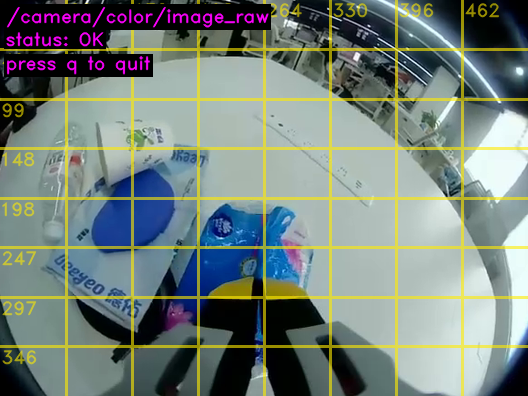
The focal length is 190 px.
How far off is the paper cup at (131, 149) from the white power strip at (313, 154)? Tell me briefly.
roughly 29.8 cm

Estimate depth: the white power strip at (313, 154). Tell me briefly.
It's about 34.7 cm away.

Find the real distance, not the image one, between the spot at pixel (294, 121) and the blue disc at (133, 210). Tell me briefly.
Estimated: 37.3 cm.

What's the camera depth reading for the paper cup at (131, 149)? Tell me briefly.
About 14.7 cm.

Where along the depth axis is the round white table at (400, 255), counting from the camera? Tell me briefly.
Its depth is about 26.5 cm.

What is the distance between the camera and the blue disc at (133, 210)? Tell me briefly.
15.1 cm from the camera.

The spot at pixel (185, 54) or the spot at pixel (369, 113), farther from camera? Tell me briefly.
Farther: the spot at pixel (185, 54)

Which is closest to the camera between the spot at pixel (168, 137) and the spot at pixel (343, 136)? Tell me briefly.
The spot at pixel (168, 137) is closer to the camera.

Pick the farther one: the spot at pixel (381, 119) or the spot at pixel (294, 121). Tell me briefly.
The spot at pixel (381, 119) is the farther one.

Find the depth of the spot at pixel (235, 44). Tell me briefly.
It's 256.6 cm away.

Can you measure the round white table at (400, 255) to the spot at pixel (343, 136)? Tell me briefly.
Close to 32.2 cm.

